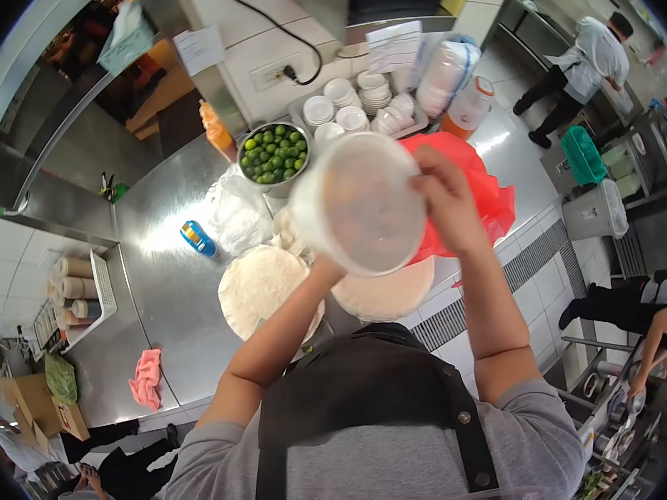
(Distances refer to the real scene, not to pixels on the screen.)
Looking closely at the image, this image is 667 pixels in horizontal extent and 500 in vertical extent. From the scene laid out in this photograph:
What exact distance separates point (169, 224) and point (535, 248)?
224.0 centimetres

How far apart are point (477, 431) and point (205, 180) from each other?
820mm

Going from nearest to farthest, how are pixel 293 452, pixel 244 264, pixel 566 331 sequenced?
pixel 293 452 < pixel 244 264 < pixel 566 331

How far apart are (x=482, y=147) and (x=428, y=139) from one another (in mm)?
2397

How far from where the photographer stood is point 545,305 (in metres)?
1.428

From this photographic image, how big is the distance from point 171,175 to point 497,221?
91.9 cm

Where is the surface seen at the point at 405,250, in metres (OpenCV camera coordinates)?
(0.073, 0.000, 0.253)

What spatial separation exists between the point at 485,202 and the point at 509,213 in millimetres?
58

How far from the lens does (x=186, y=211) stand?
0.664 m

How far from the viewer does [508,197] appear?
421mm

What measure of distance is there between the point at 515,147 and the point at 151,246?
2770mm

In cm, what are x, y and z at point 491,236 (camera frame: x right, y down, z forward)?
(32.9, -2.8, 46.2)

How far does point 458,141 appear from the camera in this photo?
0.491m

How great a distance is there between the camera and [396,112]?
22.94 inches

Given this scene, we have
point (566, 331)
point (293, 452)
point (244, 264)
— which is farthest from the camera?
point (566, 331)

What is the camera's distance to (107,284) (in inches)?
23.97

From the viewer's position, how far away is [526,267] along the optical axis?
1511 millimetres

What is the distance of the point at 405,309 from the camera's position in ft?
1.894

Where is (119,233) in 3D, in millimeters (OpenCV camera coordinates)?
(-752, -59, 666)

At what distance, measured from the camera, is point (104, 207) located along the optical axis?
675mm

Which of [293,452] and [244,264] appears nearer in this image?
[293,452]

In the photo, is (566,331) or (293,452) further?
(566,331)
